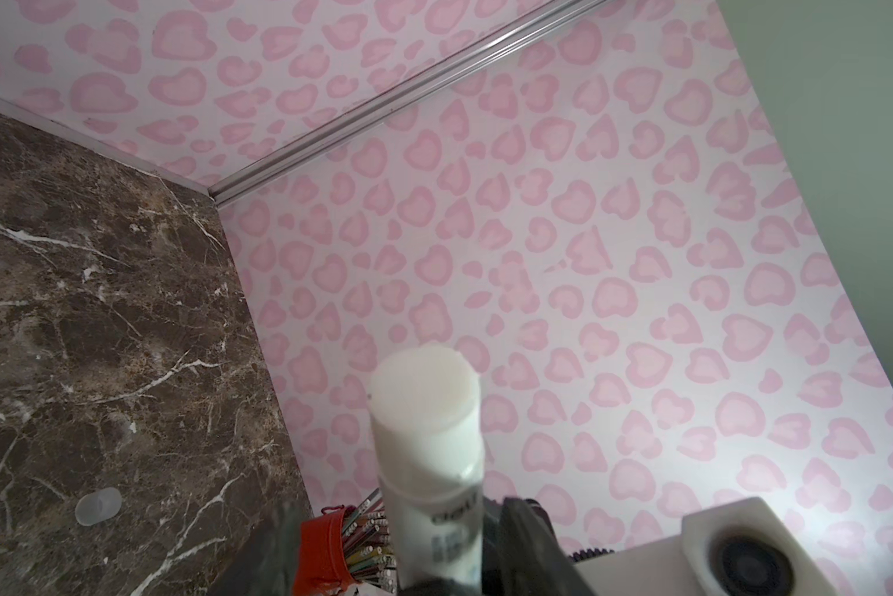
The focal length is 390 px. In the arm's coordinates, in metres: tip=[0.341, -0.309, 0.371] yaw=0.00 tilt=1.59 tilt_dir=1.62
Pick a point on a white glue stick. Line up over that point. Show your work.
White glue stick: at (426, 396)
Going straight down, the gripper lands at: (394, 521)
Gap right in the image ≈ -0.030 m (measured parallel to the ground, though from here the point appears right of the landing spot)
Gap up in the image ≈ -0.002 m
Image right, in the arm's axes = (cos(yaw), sin(yaw)) = (cos(0.00), sin(0.00)) = (1.000, 0.000)
Image up, in the arm's axes = (-sin(yaw), cos(yaw)) = (0.000, 1.000)
Move = gap right * image right + gap up * image up = -0.030 * (1.000, 0.000) + (-0.002) * (0.000, 1.000) = (-0.030, -0.002) m
Target = tip + move = (0.341, -0.309) + (-0.030, -0.002) = (0.311, -0.311) m
Distance to move = sqrt((-0.030)^2 + (-0.002)^2) = 0.030 m
Lined up already (within 0.02 m)? 0.030 >= 0.02, so no
